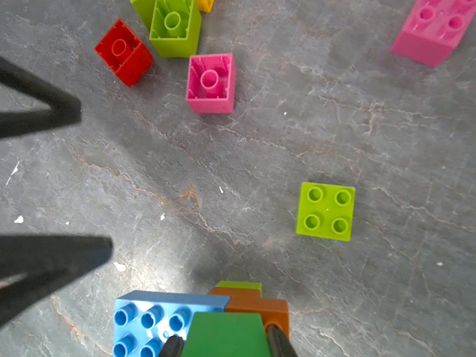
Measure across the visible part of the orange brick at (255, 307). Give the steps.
Actual size ≈ 3.4 cm
Edge pixels: (230, 298), (288, 319)
Size in the image = √((288 - 230)² + (319 - 298)²) = 62 px
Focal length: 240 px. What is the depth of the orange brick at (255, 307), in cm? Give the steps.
Distance = focal length · actual size / size in the image = 240 · 3.4 / 62 = 13.2 cm
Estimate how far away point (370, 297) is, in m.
0.157
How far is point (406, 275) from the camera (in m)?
0.153
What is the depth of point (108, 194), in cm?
20.5
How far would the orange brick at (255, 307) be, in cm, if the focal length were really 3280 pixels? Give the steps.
Distance = focal length · actual size / size in the image = 3280 · 3.4 / 62 = 179.9 cm
